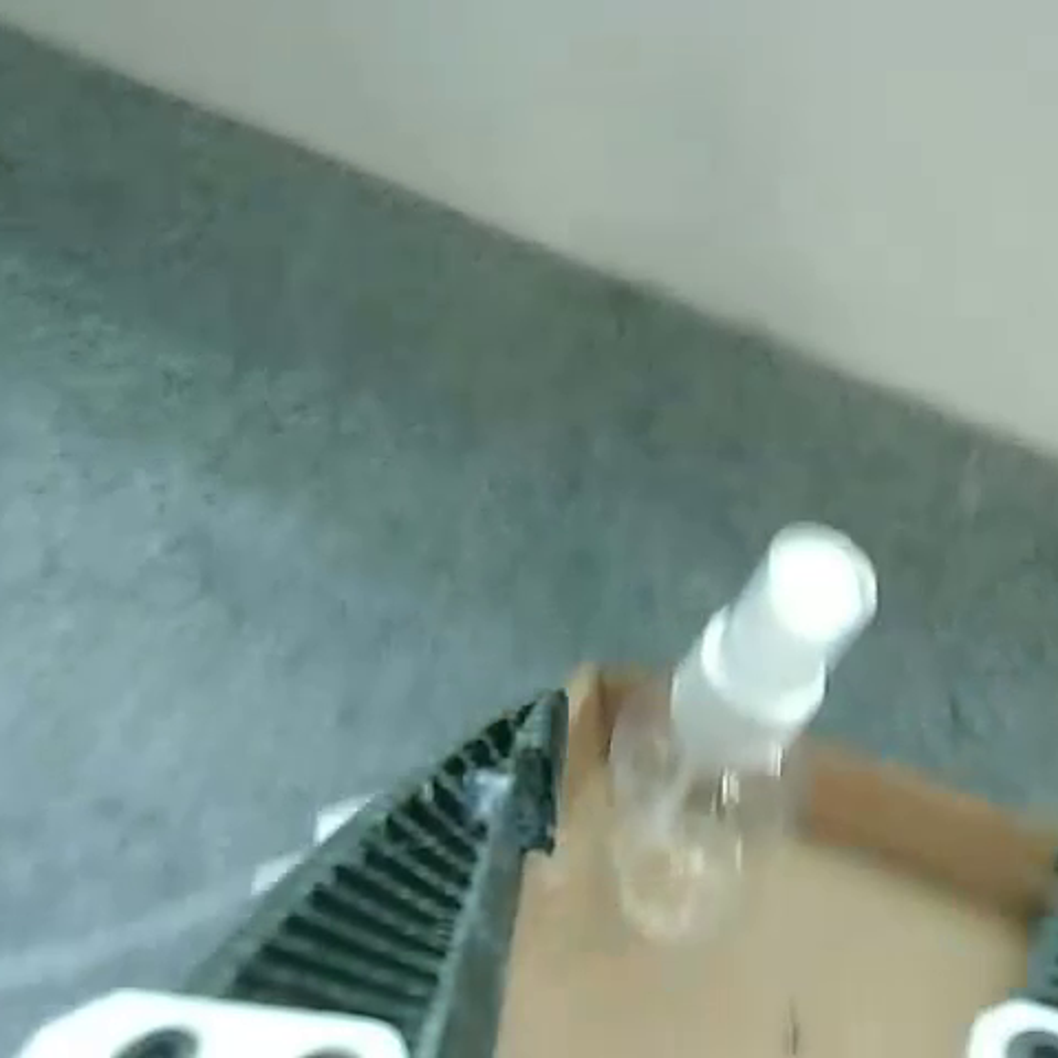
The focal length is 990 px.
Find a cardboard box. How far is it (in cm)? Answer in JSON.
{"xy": [907, 893], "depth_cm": 26.8}
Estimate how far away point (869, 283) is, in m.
0.354
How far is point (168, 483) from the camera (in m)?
0.325
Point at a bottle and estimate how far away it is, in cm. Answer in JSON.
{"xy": [706, 776], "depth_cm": 18.7}
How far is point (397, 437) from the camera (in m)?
0.344
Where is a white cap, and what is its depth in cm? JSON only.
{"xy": [750, 684], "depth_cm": 16.0}
